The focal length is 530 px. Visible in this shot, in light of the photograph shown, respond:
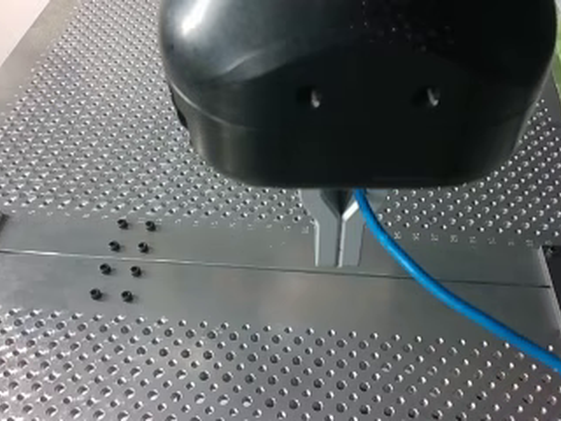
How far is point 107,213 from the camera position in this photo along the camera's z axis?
0.594 m

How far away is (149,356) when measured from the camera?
47.6 cm

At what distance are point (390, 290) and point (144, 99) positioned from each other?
42.7cm

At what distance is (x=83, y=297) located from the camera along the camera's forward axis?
1.703 ft

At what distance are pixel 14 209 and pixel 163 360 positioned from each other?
0.858 ft

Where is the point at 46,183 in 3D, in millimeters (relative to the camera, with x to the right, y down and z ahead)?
(-269, -31, 626)

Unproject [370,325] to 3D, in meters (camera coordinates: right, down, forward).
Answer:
(0.085, 0.108, 0.495)

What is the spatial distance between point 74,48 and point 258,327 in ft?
1.822

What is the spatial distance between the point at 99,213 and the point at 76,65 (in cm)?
30.0

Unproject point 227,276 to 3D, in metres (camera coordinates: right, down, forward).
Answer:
(-0.054, 0.066, 0.535)

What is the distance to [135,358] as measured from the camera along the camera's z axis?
47.5 cm

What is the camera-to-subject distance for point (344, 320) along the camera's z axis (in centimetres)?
49.9

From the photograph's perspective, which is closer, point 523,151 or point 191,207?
point 191,207

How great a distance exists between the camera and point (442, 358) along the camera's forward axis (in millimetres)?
473

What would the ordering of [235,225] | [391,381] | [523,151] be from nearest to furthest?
[391,381] → [235,225] → [523,151]

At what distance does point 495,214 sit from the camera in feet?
1.932

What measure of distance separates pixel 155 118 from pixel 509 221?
0.453 meters

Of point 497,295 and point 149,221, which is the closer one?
point 497,295

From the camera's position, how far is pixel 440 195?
23.97 inches

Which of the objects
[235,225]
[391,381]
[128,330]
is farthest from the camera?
[235,225]

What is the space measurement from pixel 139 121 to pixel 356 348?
1.354 ft

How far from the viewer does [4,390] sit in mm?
457

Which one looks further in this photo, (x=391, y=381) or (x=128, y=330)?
(x=128, y=330)
